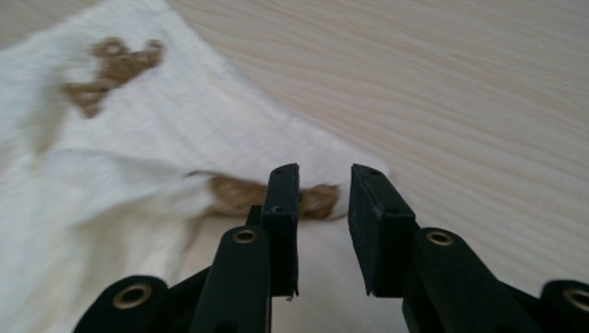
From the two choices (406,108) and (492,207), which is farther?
(406,108)

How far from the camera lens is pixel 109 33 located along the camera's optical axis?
0.782 ft

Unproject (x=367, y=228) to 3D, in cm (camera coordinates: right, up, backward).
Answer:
(2.0, -1.7, -8.2)

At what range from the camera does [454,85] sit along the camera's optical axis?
203 millimetres

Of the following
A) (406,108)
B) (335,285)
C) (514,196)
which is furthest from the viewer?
(406,108)

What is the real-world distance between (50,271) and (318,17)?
0.242 m

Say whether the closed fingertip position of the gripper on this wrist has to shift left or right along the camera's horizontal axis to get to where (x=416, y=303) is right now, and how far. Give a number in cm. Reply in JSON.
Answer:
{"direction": "right", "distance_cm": 2.0}

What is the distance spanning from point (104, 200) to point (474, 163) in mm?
206

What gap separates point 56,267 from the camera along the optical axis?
0.470 ft

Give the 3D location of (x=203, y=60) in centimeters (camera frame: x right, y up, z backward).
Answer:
(-6.5, 7.8, -21.9)

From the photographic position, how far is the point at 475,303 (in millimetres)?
52

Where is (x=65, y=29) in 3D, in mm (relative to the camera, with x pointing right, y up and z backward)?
(-184, 112, -243)

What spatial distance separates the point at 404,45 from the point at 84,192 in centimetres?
23.3

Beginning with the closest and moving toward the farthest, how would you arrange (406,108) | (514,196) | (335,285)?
1. (335,285)
2. (514,196)
3. (406,108)

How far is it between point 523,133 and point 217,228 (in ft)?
0.612

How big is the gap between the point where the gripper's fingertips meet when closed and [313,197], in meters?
0.047

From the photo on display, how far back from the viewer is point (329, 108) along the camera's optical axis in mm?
193

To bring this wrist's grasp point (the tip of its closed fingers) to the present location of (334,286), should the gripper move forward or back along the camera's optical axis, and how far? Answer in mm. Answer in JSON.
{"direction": "forward", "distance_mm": 25}

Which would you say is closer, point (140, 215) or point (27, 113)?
point (140, 215)

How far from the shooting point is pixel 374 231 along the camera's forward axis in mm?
77

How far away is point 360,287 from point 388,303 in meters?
0.013

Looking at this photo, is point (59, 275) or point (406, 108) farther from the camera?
point (406, 108)

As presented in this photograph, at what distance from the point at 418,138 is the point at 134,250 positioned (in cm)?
16.7

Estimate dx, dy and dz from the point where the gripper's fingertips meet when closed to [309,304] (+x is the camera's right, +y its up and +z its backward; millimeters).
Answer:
(-2, -53, -21)

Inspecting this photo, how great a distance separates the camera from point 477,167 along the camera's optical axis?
16.9cm

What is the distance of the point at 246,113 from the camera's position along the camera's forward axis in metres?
0.192

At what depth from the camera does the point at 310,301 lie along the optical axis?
0.134 m
